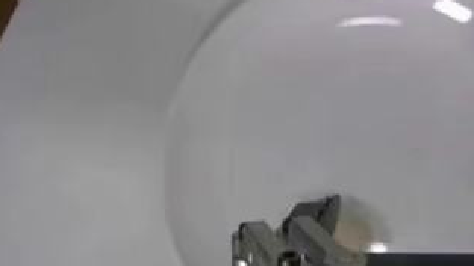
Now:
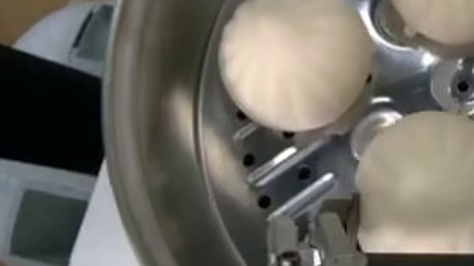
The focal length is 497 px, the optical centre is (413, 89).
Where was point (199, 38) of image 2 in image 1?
out of view
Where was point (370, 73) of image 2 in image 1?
out of view
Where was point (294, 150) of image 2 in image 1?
out of view
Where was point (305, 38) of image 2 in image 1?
out of view
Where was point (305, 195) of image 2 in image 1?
out of view
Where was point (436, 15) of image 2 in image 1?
out of view
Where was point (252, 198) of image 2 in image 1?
out of view
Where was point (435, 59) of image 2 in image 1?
out of view
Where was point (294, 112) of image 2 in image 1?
out of view
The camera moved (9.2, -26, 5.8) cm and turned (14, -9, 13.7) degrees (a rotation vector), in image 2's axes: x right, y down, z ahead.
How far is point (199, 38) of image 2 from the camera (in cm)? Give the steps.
In image 1: out of view, so can't triangulate
Depth by eye ~ 25.9 cm
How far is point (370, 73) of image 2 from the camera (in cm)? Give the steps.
In image 1: out of view, so can't triangulate
Depth by eye ~ 26.9 cm
